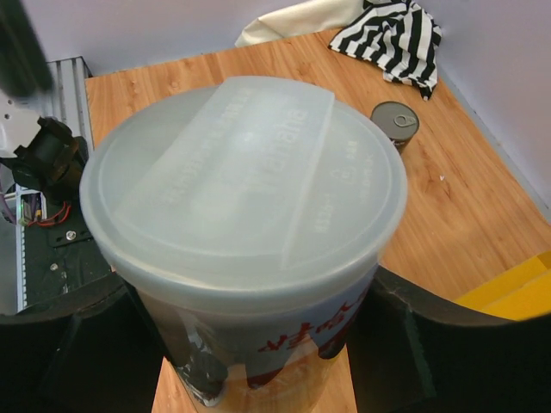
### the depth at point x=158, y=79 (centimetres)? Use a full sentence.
The range from the camera to point x=158, y=79 is 67.2 centimetres.

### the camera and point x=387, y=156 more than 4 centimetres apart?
Yes

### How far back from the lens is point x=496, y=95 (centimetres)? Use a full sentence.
Seen from the camera, point x=496, y=95 lies at a depth of 63.5 centimetres.

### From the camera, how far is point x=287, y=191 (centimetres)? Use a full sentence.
The camera is separated from point x=287, y=191 by 6.0 centimetres.

